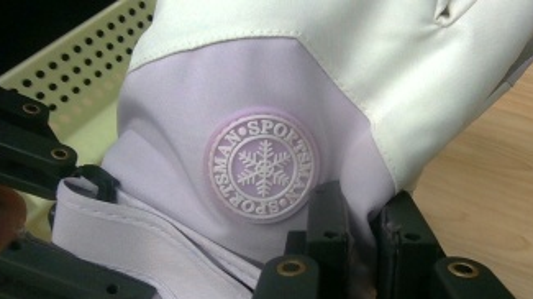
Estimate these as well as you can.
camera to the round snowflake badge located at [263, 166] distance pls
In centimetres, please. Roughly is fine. 9 cm
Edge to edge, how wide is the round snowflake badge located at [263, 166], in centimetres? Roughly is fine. 3 cm
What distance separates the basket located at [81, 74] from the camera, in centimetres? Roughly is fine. 39 cm
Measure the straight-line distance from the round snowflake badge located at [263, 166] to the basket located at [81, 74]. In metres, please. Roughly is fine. 0.41 m
